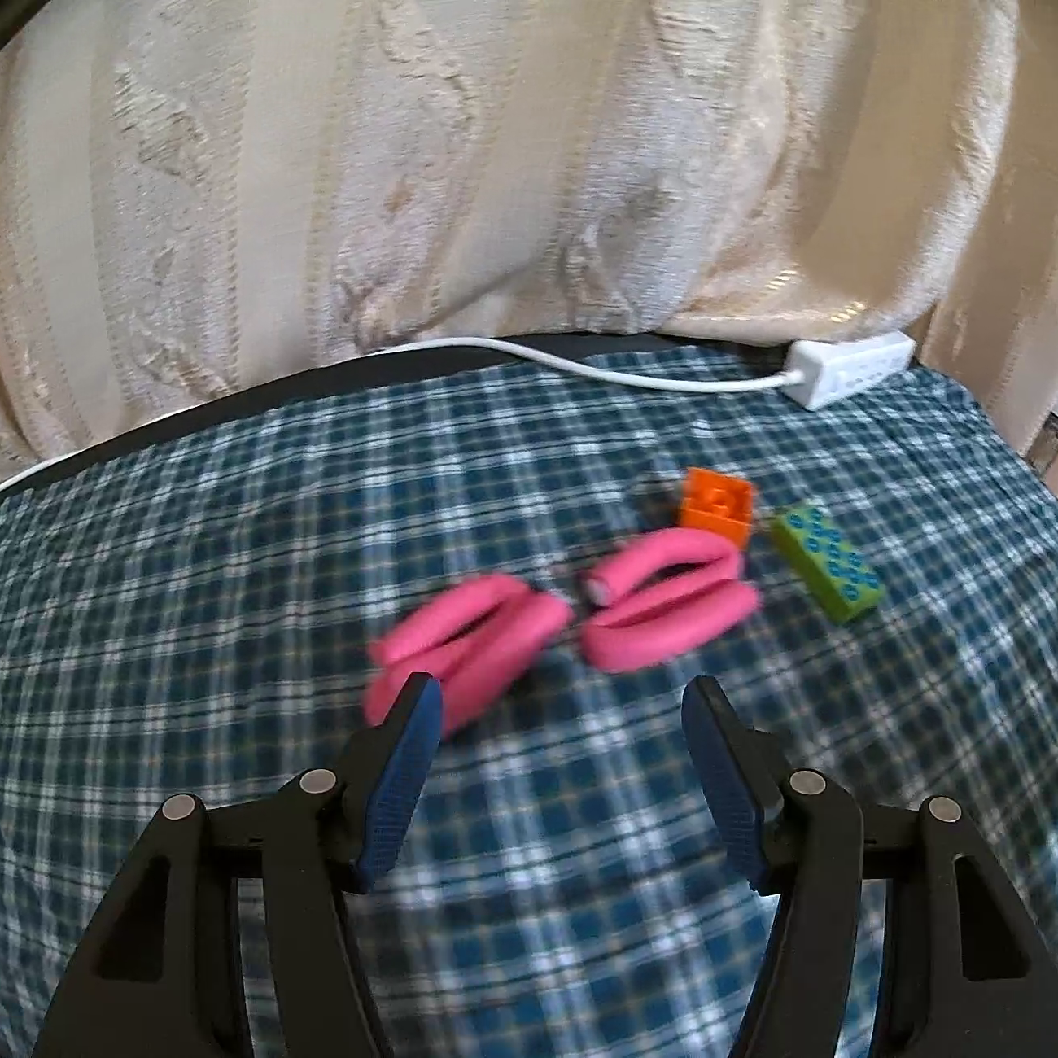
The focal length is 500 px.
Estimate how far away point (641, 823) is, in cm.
14.9
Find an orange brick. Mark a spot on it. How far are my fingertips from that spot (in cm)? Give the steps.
Where the fingertips would meet: pixel (558, 683), depth ≈ 13.1 cm
Orange brick: pixel (718, 501), depth ≈ 22.9 cm
Forward = object depth - fingertip depth = 22.9 - 13.1 = 9.8 cm
Right of the fingertips ≈ 7.5 cm
Down from the fingertips ≈ -5.9 cm
Total distance = sqrt(forward^2 + right^2 + down^2) = sqrt(9.8^2 + 7.5^2 + (-5.9)^2) = 13.7 cm
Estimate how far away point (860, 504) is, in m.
0.258
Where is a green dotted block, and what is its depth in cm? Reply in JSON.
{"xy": [835, 570], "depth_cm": 20.5}
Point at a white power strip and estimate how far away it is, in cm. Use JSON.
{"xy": [835, 369], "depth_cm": 29.9}
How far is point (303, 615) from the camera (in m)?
0.195
